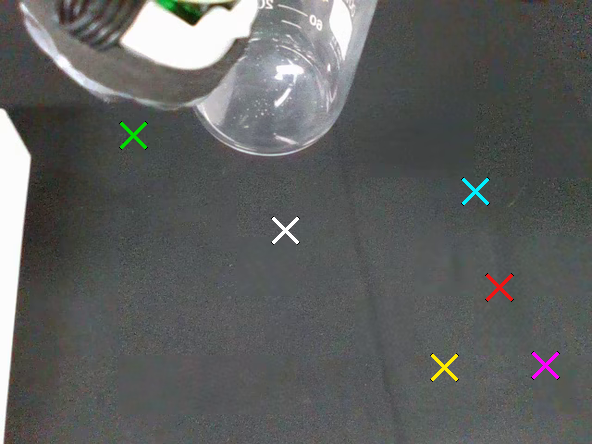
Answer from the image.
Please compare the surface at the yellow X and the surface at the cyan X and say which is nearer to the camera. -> The surface at the yellow X.
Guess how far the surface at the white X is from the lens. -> ~0.394 metres.
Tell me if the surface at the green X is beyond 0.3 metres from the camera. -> Yes.
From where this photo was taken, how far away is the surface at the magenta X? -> ~0.371 metres.
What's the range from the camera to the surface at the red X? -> ~0.394 metres.
